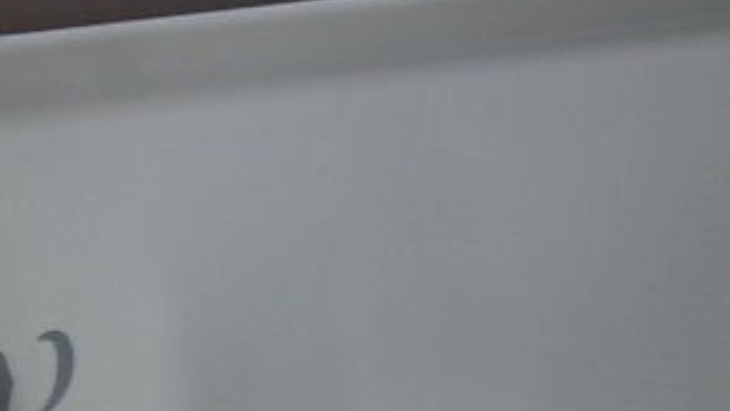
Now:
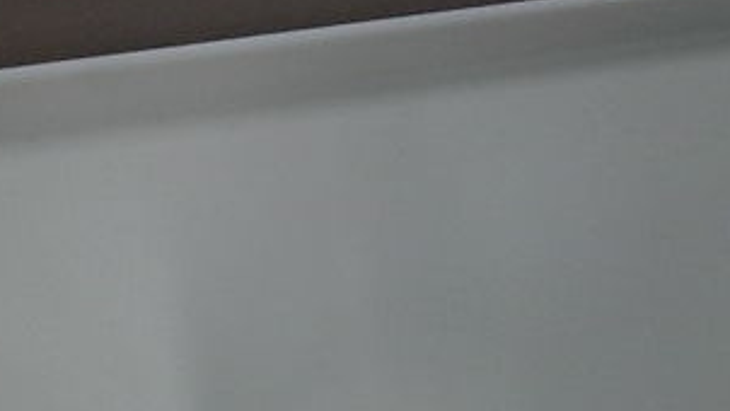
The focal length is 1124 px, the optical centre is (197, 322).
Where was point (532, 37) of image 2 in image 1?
[655, 3]
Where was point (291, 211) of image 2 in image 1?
[400, 178]
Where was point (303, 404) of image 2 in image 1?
[408, 378]
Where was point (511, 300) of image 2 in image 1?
[625, 276]
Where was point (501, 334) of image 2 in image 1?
[614, 311]
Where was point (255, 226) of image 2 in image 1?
[362, 192]
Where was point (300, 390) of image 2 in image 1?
[406, 363]
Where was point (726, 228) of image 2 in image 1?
out of view
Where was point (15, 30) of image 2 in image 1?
out of view
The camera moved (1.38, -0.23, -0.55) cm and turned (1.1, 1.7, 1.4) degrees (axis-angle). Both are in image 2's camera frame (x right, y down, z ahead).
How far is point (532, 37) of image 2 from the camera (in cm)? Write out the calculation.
In image 1: (655, 3)
Lens distortion: small
Corrected for the turn = (655, 3) rotated by (-1.1, -1.7, -1.4) degrees = (607, 19)
Shift in x = 607 - 532 = 75 px
Pixels from centre = 607 - 197 = 410 px
Depth = (focal length * move right - pixels from centre * move ahead) / shift = (1124 * 1.38 - 410 * (-0.55)) / 75 = (1551.12 - (-225.5)) / 75 = 1776.62 / 75 = 23.7 cm
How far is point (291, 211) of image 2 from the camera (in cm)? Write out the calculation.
In image 1: (400, 178)
Lens distortion: small
Corrected for the turn = (400, 178) rotated by (-1.1, -1.7, -1.4) degrees = (362, 196)
Shift in x = 362 - 291 = 71 px
Pixels from centre = 362 - 197 = 165 px
Depth = (focal length * move right - pixels from centre * move ahead) / shift = (1124 * 1.38 - 165 * (-0.55)) / 71 = (1551.12 - (-90.75)) / 71 = 1641.87 / 71 = 23.1 cm
